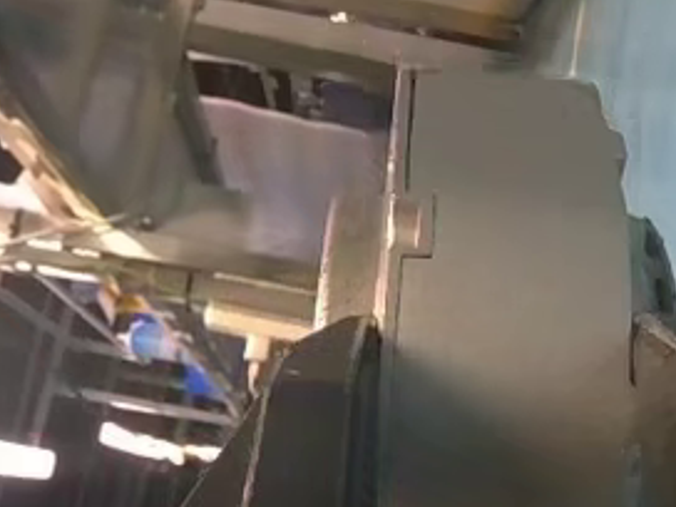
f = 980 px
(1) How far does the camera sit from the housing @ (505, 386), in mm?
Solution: 95 millimetres
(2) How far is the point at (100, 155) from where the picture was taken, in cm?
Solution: 90.8 centimetres
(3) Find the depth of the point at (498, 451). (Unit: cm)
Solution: 9.4 centimetres
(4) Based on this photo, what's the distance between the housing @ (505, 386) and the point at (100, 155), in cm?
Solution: 85.1 centimetres
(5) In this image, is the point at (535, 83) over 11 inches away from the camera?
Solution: no
